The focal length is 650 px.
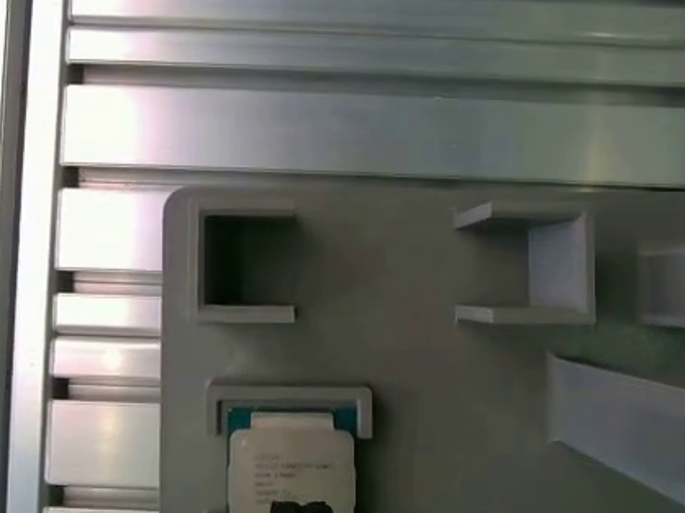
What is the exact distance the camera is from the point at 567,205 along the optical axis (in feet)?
0.684

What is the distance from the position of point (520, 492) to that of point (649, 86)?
0.163 m

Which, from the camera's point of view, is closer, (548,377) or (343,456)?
(343,456)

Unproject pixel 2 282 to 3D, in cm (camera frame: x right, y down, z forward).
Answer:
(-12.9, 1.0, 23.4)

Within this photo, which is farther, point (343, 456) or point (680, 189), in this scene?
point (680, 189)

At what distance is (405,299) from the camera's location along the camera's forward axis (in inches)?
9.52

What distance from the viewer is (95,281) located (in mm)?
239

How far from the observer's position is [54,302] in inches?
9.24

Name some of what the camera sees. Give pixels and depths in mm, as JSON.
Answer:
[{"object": "cpu", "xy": [290, 461], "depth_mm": 220}]

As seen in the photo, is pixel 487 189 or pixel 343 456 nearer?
pixel 343 456

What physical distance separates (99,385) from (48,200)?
0.073 m

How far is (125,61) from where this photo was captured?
9.47 inches

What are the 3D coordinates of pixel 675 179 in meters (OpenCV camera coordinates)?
(0.127, -0.030, 0.261)

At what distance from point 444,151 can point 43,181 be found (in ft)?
0.502

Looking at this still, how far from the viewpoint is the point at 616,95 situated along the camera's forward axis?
0.857 ft

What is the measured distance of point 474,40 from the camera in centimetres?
25.5

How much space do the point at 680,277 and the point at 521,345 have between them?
0.057m

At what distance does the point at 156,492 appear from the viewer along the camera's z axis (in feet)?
0.777
